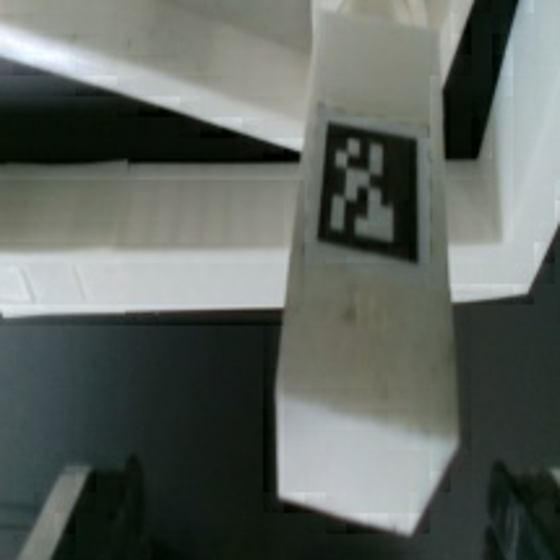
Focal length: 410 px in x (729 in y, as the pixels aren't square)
Assess if the spot at (105, 339) is at a larger distance from the camera than the spot at (405, 121). Return JSON.
Answer:
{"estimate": true}
From the camera, how far is the spot at (321, 496), in meters? Roughly is fine. Return JSON.
Answer:
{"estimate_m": 0.09}
From the camera's point of view, which is nearer: the spot at (225, 527) or the spot at (444, 337)? Return JSON.
Answer:
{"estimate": "spot at (444, 337)"}
Determine the distance from the spot at (444, 337) to the spot at (405, 121). [meters] Roughly is fine. Return JSON.
Answer:
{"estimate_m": 0.03}
So how far away from us is the spot at (139, 141) in this picture, in meters? Roughly is fine. Return JSON.
Answer:
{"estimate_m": 0.18}
Tell me if the spot at (436, 170) is beyond 0.2 m from the camera. Return JSON.
Answer:
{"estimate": false}
How far is the spot at (225, 527) away from the spot at (139, 141), in meters? Roughly is fine. Return JSON.
Answer:
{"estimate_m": 0.22}
